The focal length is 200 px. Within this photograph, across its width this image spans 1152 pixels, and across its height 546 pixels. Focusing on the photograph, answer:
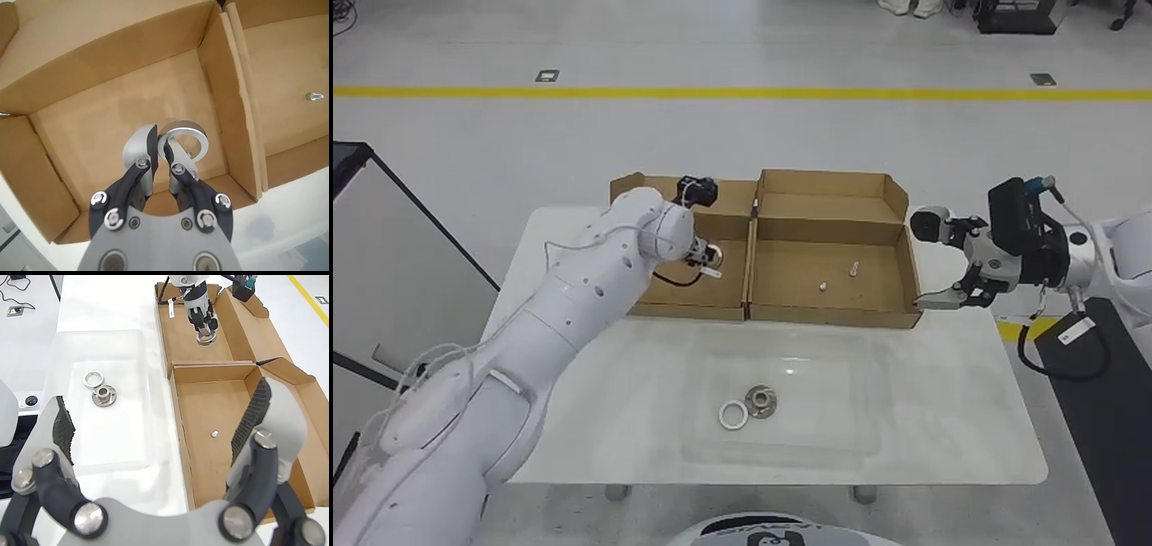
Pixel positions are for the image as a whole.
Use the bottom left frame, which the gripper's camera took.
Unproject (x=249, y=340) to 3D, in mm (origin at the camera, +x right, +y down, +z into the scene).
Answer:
(229, -189, 515)

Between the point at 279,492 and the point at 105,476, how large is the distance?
376 millimetres

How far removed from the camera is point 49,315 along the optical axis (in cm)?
151.2

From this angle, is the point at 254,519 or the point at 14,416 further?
the point at 14,416

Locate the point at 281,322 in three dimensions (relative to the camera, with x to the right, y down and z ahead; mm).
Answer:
(1077, -810, 1707)

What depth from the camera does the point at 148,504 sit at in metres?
0.392

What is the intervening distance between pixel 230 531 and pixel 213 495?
0.380m

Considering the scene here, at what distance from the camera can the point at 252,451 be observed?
0.078 meters

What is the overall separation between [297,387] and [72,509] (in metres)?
0.683

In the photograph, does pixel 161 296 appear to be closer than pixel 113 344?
No

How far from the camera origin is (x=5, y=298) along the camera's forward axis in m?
1.567

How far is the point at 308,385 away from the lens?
574mm

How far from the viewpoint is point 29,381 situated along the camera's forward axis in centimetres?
126.2

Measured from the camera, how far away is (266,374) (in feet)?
1.549

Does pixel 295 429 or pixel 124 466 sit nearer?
pixel 295 429

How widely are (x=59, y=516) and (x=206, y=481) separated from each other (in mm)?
384

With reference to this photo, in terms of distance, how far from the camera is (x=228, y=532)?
0.189 feet
